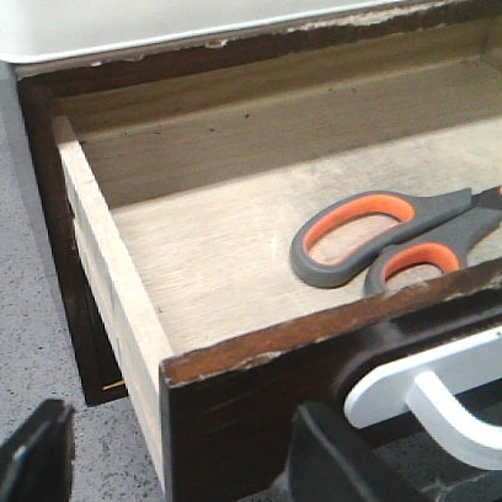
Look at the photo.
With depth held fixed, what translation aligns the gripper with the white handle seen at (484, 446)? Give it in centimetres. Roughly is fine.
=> 8 centimeters right, 3 centimeters down.
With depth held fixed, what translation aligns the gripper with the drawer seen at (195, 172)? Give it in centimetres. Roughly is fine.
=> 1 centimeter right, 0 centimeters up.
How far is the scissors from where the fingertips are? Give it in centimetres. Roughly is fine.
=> 21 centimeters.
